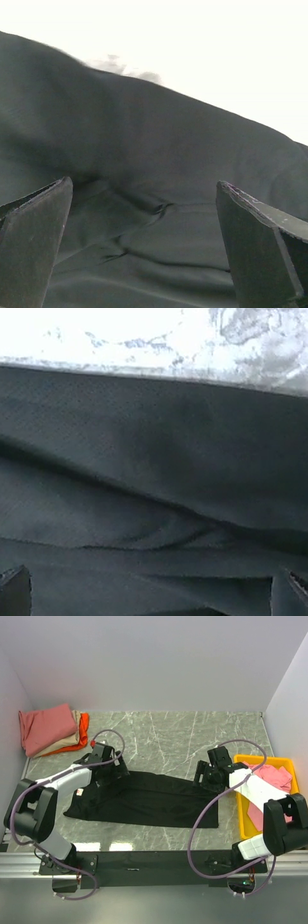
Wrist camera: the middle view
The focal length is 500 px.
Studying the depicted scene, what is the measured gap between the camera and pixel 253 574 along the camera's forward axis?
0.174 metres

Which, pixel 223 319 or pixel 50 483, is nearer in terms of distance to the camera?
pixel 223 319

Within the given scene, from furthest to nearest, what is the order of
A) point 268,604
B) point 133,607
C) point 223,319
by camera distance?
point 133,607 > point 268,604 > point 223,319

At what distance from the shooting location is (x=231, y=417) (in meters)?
0.162

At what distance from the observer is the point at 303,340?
151mm

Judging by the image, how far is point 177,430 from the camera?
169 mm

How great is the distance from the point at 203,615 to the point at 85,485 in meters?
0.069

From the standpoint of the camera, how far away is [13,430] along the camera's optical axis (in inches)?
7.41

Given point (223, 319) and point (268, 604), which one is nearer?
point (223, 319)

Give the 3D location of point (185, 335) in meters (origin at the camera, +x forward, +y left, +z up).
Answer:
(0.160, -0.010, 0.039)

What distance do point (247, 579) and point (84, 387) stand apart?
3.53 inches

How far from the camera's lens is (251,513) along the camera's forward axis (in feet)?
0.557

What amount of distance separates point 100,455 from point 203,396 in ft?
0.142

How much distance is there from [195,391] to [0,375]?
71mm

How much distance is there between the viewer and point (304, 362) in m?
0.153

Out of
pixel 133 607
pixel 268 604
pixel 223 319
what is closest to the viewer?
pixel 223 319

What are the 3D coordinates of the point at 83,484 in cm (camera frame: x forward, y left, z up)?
(18.4, 2.6, -0.9)

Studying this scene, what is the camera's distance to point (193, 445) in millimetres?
169

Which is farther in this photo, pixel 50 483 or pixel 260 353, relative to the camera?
pixel 50 483

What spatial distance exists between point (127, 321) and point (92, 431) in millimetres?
39

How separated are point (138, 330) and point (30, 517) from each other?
0.082 meters

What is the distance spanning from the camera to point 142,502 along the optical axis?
180 mm

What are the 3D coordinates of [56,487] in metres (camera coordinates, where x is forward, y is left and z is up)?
(0.185, 0.036, -0.010)
